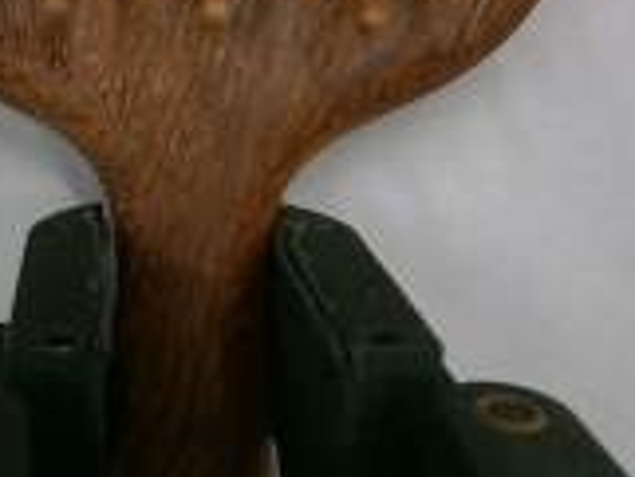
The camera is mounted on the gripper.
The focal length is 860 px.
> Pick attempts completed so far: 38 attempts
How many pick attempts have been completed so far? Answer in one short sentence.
So far, 38 pick attempts have been completed.
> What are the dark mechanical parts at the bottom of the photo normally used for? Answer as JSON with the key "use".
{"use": "grasping and holding things"}
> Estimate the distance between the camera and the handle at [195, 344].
85 mm
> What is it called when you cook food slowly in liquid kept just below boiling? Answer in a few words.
Simmering
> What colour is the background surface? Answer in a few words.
White or light grey
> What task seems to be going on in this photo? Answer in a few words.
Gripping a wooden object
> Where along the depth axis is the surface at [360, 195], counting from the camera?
115 mm
